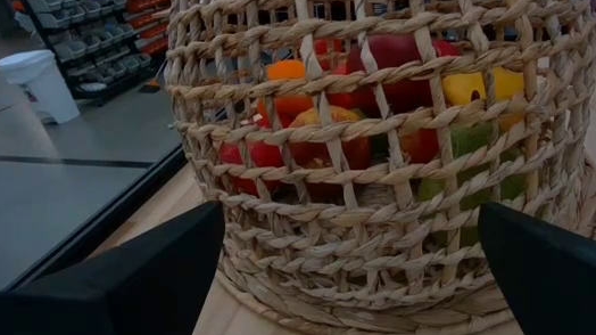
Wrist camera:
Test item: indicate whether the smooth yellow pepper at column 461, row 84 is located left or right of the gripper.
Right.
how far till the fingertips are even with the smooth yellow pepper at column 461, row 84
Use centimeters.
Around 10.0 cm.
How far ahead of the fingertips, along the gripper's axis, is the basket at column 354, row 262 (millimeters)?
Around 76 mm.
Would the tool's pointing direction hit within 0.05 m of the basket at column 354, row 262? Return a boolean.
False
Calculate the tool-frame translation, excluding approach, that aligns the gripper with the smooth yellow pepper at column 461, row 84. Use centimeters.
Right 6.1 cm / up 2.5 cm.
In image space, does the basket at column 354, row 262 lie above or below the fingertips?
Below.
